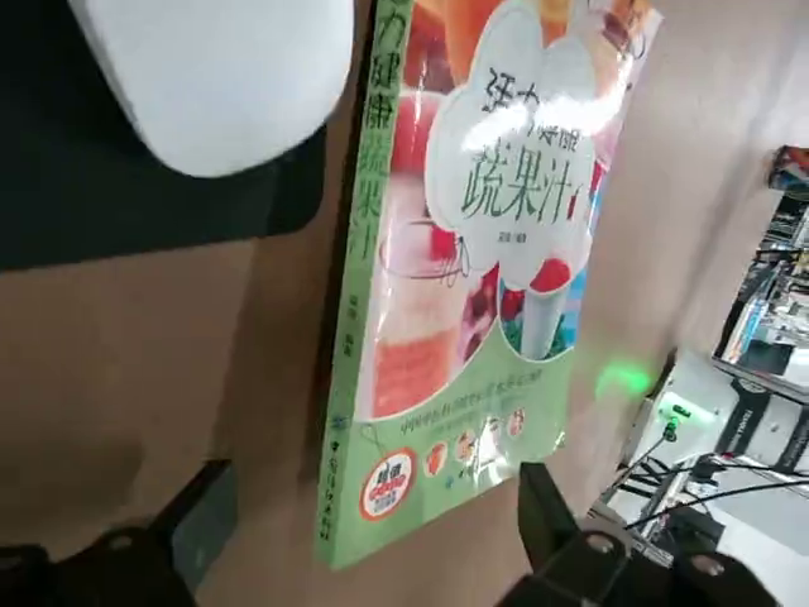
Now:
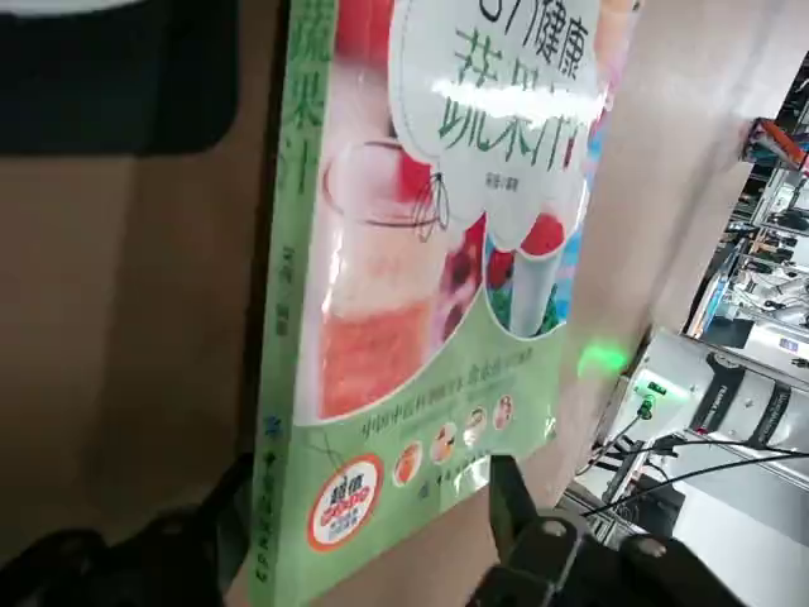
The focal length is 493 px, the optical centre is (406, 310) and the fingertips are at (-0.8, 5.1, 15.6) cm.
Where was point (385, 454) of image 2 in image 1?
[418, 449]
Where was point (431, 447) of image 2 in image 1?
[455, 446]
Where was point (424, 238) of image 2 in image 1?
[449, 285]
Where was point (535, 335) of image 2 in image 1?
[544, 358]
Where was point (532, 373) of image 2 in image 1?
[542, 390]
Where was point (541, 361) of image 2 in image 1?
[550, 380]
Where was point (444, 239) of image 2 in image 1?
[465, 284]
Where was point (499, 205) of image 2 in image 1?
[511, 255]
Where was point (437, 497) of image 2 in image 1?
[460, 488]
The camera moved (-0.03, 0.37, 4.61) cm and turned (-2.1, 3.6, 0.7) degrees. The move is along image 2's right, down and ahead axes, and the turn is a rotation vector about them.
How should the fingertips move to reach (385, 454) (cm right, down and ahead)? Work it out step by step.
Match in image 1: (418, 449)
Lens distortion: small
Corrected for the turn = (418, 449) rotated by (2.1, -3.6, -0.7) degrees = (389, 430)
Shift in y = 430 - 454 = -24 px
Pixels from centre = 430 - 310 = 120 px
Depth = (focal length · move down - pixels from centre · move ahead) / shift = (493 · 0.37 - 120 · 4.61) / (-24) = (182.41 - 553.2) / (-24) = -370.79 / (-24) = 15.4 cm
Right of the camera = (x - centre x) · depth / focal length = (385 - 406) · 15.4 / 493 = -0.7 cm
Down from the camera = (y - centre y) · depth / focal length = (454 - 310) · 15.4 / 493 = 4.5 cm
From the fingertips = (right, down, depth) - fingertips = (-0.7, 4.5, 15.4) - (-0.8, 5.1, 15.6) = (0.1, -0.6, -0.2) cm
Is that point where the fingertips would close? yes
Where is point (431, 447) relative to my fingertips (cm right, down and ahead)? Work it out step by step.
Match in image 1: (455, 446)
Lens distortion: small
Corrected for the turn = (455, 446) rotated by (2.1, -3.6, -0.7) degrees = (425, 426)
Shift in y = 426 - 447 = -21 px
Pixels from centre = 426 - 310 = 116 px
Depth = (focal length · move down - pixels from centre · move ahead) / shift = (493 · 0.37 - 116 · 4.61) / (-21) = (182.41 - 534.76) / (-21) = -352.35 / (-21) = 16.8 cm
Right of the camera = (x - centre x) · depth / focal length = (431 - 406) · 16.8 / 493 = 0.9 cm
Down from the camera = (y - centre y) · depth / focal length = (447 - 310) · 16.8 / 493 = 4.7 cm
From the fingertips = (right, down, depth) - fingertips = (0.9, 4.7, 16.8) - (-0.8, 5.1, 15.6) = (1.7, -0.4, 1.2) cm
Is that point where the fingertips would close? maybe
